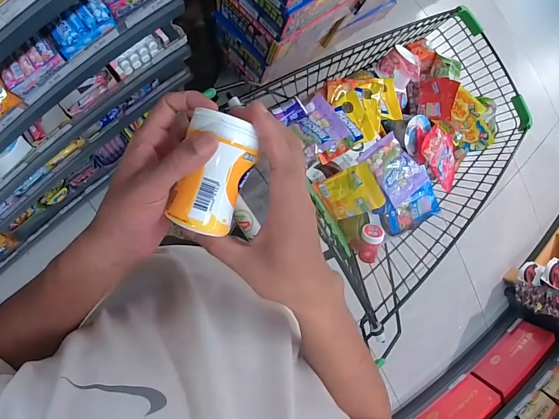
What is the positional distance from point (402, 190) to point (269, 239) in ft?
2.110

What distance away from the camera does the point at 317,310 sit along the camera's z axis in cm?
31.4

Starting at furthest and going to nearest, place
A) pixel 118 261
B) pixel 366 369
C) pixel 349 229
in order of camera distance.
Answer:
pixel 349 229 > pixel 366 369 > pixel 118 261

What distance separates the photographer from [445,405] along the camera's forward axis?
51.45 inches

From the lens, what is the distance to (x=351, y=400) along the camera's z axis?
345 mm

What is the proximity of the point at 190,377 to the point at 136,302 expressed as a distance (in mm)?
129

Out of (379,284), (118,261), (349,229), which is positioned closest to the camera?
(118,261)

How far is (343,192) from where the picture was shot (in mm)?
838

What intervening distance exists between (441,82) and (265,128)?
81.5 centimetres

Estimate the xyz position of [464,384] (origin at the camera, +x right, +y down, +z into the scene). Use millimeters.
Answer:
(832, 674, 1336)

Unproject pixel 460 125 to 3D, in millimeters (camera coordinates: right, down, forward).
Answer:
(491, -222, 908)

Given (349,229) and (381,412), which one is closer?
(381,412)

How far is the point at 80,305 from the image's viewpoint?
28.8 centimetres

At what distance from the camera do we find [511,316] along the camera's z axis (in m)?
1.514

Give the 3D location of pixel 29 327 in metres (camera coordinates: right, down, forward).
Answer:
(-0.218, 0.105, 0.271)

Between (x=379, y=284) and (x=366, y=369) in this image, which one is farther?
(x=379, y=284)

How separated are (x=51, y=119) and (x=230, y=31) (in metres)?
0.527

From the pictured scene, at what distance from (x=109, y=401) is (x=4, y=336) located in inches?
6.87

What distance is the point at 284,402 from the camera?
249 millimetres

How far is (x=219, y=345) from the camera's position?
283mm

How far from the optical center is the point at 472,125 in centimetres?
90.2

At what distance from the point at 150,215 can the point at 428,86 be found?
872mm
